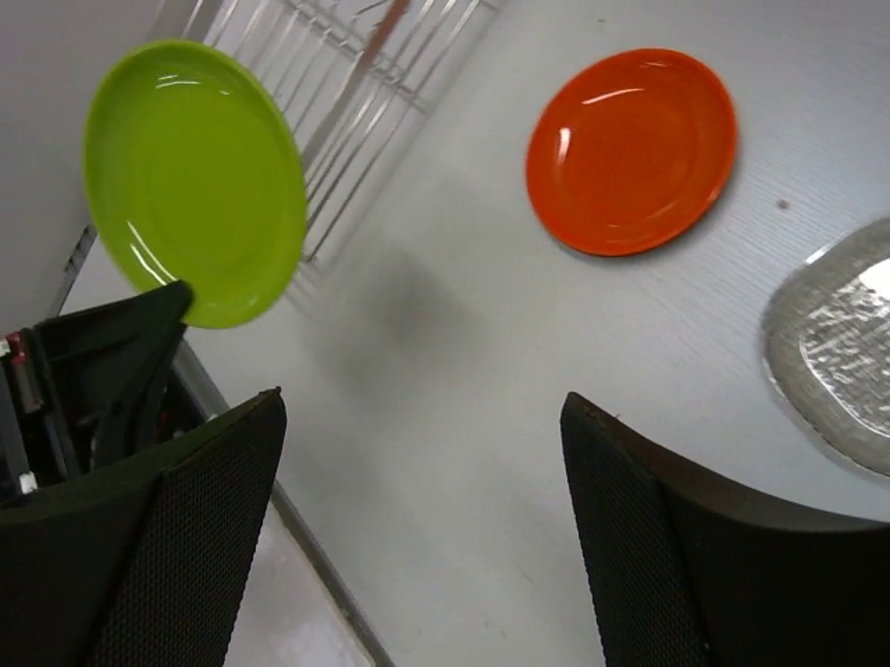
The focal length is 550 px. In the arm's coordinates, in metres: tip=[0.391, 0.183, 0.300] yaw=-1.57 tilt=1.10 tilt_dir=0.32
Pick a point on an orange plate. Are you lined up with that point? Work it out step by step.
Orange plate: at (632, 152)
Going straight down, the gripper lands at: (644, 409)
Offset right in the picture ≈ 0.000 m
Offset up in the picture ≈ 0.192 m
Picture right, in the arm's axes = (cos(yaw), sin(yaw)) = (cos(-1.57), sin(-1.57)) = (0.001, -1.000)
Picture up, in the arm's axes = (-sin(yaw), cos(yaw)) = (1.000, 0.001)
Move = offset right × picture right + offset up × picture up = 0.000 × (0.001, -1.000) + 0.192 × (1.000, 0.001) = (0.192, 0.000) m
New position = tip + move = (0.391, 0.183) + (0.192, 0.000) = (0.583, 0.183) m
Length of the move = √(0.192² + 0.000²) = 0.192 m
Lined up (within 0.02 m)? 0.192 ≥ 0.02, so no
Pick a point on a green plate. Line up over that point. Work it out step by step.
Green plate: at (192, 174)
Going straight down, the gripper lands at: (644, 409)
Offset right in the picture ≈ -0.199 m
Offset up in the picture ≈ 0.132 m
Picture right, in the arm's axes = (cos(yaw), sin(yaw)) = (cos(-1.57), sin(-1.57)) = (0.001, -1.000)
Picture up, in the arm's axes = (-sin(yaw), cos(yaw)) = (1.000, 0.001)
Move = offset right × picture right + offset up × picture up = -0.199 × (0.001, -1.000) + 0.132 × (1.000, 0.001) = (0.132, 0.199) m
New position = tip + move = (0.391, 0.183) + (0.132, 0.199) = (0.523, 0.382) m
Length of the move = √(0.132² + 0.199²) = 0.239 m
Already lined up (within 0.02 m)? 0.239 ≥ 0.02, so no
